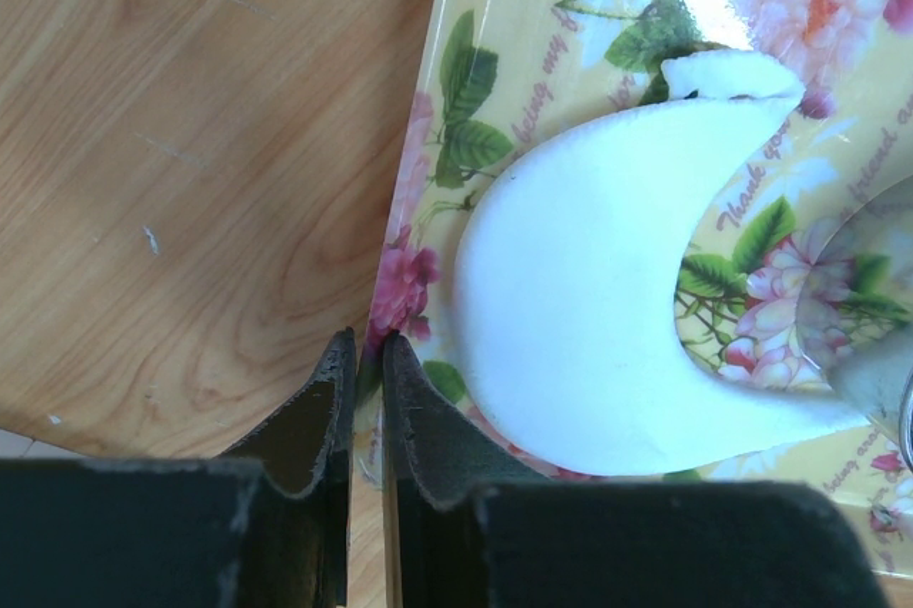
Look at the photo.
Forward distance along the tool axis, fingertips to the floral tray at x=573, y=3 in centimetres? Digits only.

3.5

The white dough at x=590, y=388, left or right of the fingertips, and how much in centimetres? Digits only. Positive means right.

5.2

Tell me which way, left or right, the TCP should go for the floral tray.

right

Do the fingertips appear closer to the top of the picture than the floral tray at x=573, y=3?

no

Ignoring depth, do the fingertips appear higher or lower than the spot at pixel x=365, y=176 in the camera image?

lower

